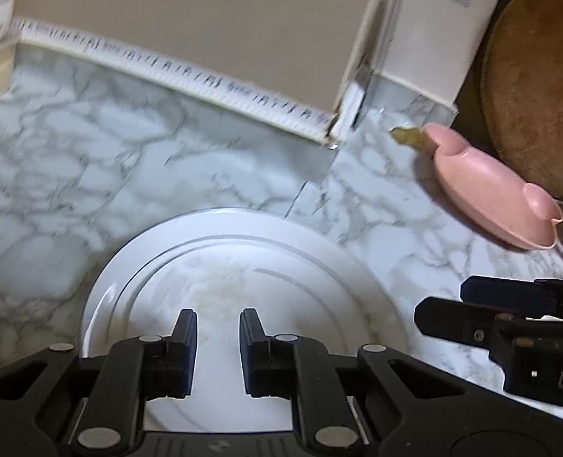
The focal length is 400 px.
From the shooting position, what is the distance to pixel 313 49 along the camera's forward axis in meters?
0.335

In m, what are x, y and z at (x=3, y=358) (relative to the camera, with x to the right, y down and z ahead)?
(-0.175, 0.087, 0.206)

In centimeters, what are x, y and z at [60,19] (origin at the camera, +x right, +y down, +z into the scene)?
(-25.4, -25.3, 38.3)

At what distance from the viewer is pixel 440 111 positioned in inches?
22.07

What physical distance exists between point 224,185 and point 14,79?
33.5cm

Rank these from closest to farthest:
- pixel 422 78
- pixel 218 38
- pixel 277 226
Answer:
pixel 277 226 → pixel 218 38 → pixel 422 78

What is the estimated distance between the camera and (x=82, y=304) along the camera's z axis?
9.98 inches

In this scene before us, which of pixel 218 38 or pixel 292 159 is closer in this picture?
pixel 218 38

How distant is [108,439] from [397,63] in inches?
23.52

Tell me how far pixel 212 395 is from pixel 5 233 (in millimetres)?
208

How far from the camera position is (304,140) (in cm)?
37.9

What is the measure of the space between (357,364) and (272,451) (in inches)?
1.77

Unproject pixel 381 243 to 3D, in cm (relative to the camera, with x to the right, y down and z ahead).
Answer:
(9.6, 1.4, 38.3)

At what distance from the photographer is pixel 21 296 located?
0.240m

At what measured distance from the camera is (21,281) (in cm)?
24.8

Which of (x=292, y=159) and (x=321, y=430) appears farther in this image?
(x=292, y=159)

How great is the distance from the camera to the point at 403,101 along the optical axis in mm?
572

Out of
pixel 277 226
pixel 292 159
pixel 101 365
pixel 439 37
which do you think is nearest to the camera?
pixel 101 365

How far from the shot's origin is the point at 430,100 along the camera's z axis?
55.5cm

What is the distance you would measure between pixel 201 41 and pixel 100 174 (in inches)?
6.41

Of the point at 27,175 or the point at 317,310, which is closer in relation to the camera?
the point at 317,310

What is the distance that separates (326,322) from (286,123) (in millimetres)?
191

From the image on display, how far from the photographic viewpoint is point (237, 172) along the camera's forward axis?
1.303 ft
